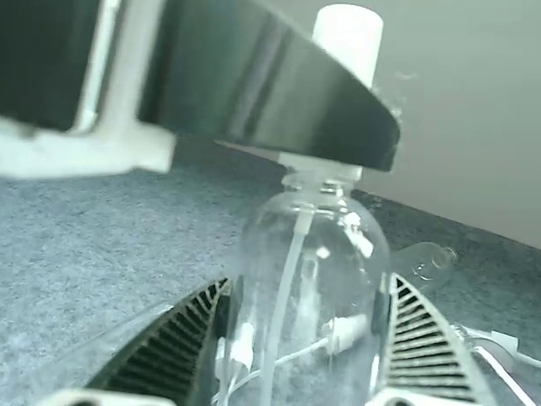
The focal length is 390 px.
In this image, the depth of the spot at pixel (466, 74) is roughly 40.5 cm.
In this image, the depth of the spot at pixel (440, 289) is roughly 34.9 cm.
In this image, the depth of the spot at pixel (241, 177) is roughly 56.1 cm.
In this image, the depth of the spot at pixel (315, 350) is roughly 10.7 cm.
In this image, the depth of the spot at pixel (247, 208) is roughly 47.3 cm.
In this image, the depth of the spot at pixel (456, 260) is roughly 39.0 cm.
